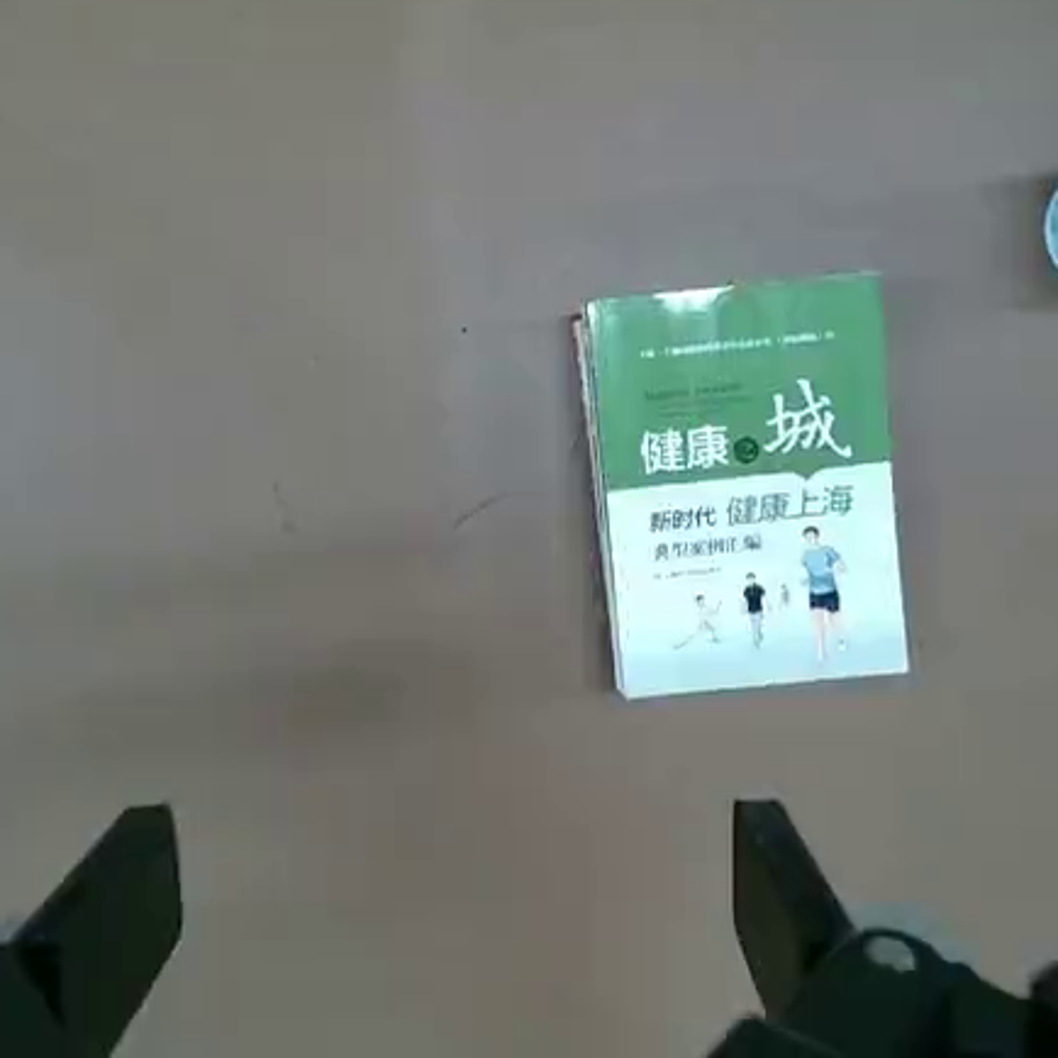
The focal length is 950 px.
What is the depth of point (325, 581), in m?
0.605
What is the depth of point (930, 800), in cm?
61.6
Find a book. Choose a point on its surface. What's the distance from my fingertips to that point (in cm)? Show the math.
Where the fingertips would meet: at (463, 808), depth ≈ 15.6 cm
Book: at (732, 398), depth ≈ 55.7 cm
Ahead = object depth - fingertip depth = 55.7 - 15.6 = 40.1 cm
Right of the fingertips ≈ 13.7 cm
Down from the fingertips ≈ -10.1 cm
Total distance = √(ahead² + right² + down²) = √(40.1² + 13.7² + (-10.1)²) = 43.6 cm
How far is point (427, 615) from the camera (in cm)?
60.7
